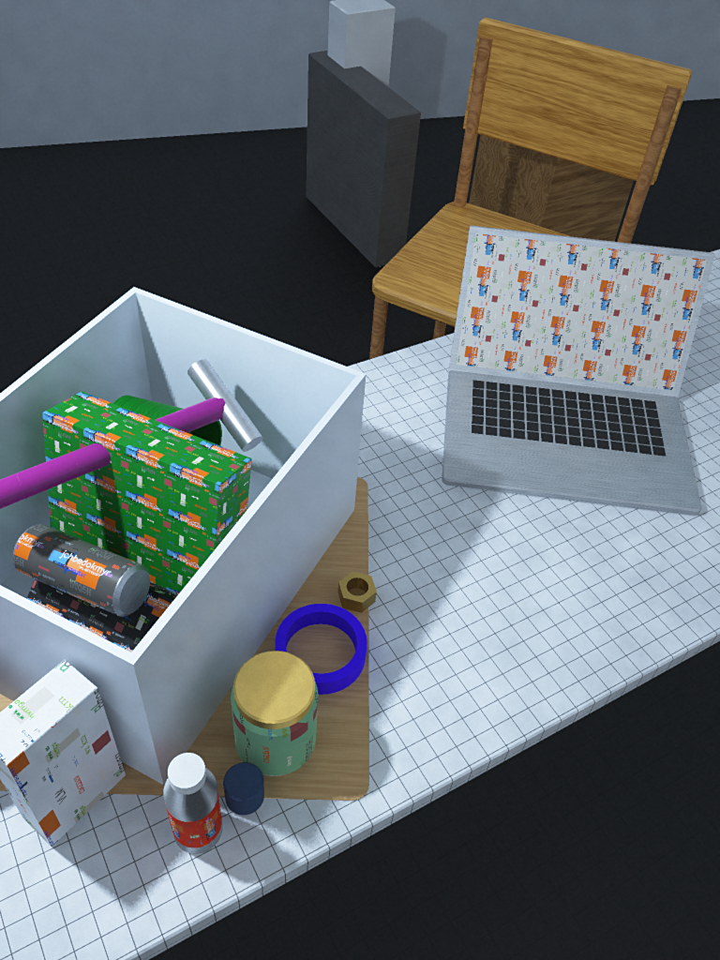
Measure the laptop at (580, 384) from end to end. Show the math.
Physical size ≈ 36.4 cm
Endpoints: (568, 499), (597, 240)
Size in pixels = √((597 − 568)² + (499 − 240)²) = 261 px
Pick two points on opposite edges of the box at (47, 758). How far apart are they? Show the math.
Physical size ≈ 10.7 cm
Endpoints: (10, 794), (103, 706)
Size in pixels = √((103 − 10)² + (794 − 706)²) = 128 px
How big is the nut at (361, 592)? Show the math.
Physical size ≈ 4.2 cm
Endpoints: (339, 587), (375, 596)
Size in pixels = √((375 − 339)² + (596 − 587)²) = 37 px
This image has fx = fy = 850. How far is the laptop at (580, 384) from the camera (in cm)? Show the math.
Distance from the camera = focal length × physical size ÷ size in pixels = 850 × 36.4 ÷ 261 = 118.5 cm
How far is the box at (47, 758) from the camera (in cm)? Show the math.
Distance from the camera = focal length × physical size ÷ size in pixels = 850 × 10.7 ÷ 128 = 71.1 cm
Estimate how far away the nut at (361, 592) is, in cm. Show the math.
Distance from the camera = focal length × physical size ÷ size in pixels = 850 × 4.2 ÷ 37 = 96.5 cm
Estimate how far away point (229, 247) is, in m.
2.608
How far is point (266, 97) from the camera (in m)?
3.068
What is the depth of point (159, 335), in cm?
100.8
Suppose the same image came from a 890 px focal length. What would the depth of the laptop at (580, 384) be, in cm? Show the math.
Distance from the camera = focal length × physical size ÷ size in pixels = 890 × 36.4 ÷ 261 = 124.1 cm
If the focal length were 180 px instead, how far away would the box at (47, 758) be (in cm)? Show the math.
Distance from the camera = focal length × physical size ÷ size in pixels = 180 × 10.7 ÷ 128 = 15.0 cm
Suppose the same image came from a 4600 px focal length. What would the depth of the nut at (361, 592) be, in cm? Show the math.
Distance from the camera = focal length × physical size ÷ size in pixels = 4600 × 4.2 ÷ 37 = 522.2 cm
